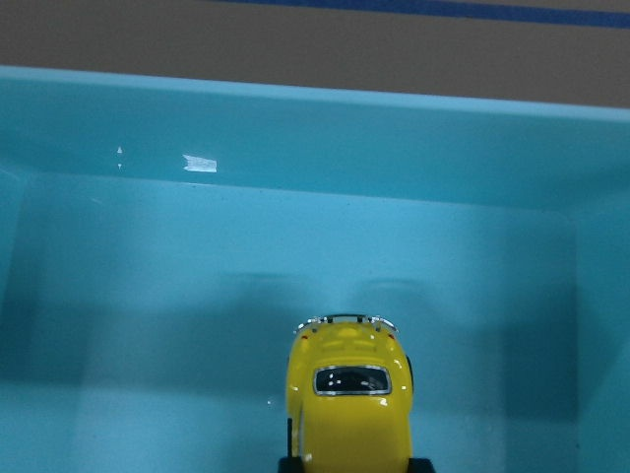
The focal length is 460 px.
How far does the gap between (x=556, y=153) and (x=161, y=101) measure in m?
0.145

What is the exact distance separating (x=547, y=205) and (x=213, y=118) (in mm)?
170

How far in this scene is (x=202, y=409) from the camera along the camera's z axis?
8.88 inches

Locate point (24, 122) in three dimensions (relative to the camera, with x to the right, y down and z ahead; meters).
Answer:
(-0.118, -0.046, 0.185)

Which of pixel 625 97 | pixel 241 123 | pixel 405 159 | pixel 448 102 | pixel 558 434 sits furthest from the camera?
pixel 625 97

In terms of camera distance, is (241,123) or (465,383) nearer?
(241,123)

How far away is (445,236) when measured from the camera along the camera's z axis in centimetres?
23.7

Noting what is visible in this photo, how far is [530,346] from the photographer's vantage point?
0.227 metres

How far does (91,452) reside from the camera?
8.81 inches

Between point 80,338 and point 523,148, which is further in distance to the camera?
point 80,338

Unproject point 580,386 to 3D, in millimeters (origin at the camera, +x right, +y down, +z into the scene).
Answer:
(131, 74, 222)

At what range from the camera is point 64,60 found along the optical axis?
0.263 m

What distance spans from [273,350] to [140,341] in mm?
68

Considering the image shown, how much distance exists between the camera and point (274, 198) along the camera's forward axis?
0.796 feet

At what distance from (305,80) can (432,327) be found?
0.493 feet

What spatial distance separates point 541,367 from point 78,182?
0.260 metres

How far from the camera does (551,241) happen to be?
236 mm

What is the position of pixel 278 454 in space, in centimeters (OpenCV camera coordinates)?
(-1.7, 10.6, 22.1)

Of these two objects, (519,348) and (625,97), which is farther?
(625,97)

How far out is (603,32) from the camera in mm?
256

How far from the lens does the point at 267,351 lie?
0.230 m

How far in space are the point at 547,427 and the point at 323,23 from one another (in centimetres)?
24.4

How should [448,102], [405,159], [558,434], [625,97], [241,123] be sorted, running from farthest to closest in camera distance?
[625,97]
[558,434]
[405,159]
[241,123]
[448,102]
